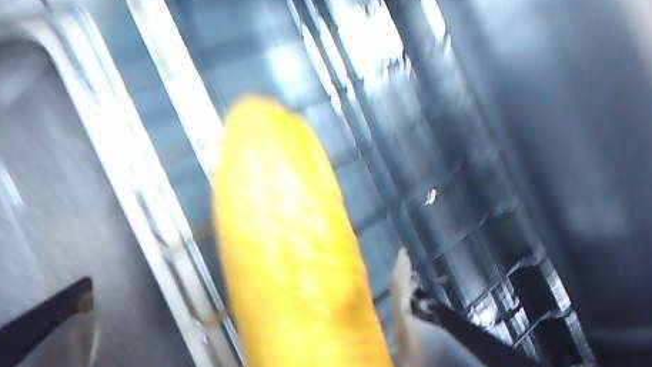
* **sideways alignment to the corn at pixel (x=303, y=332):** 1.0cm to the right
